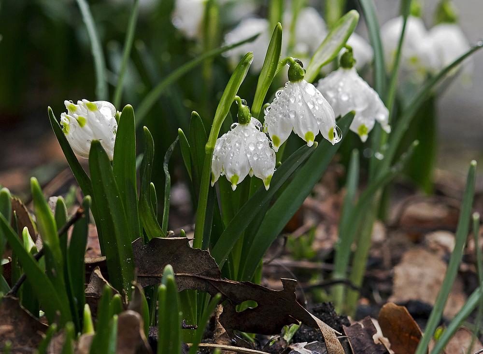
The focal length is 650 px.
the green leaf sheath @ (213, 141) depth - 21 cm
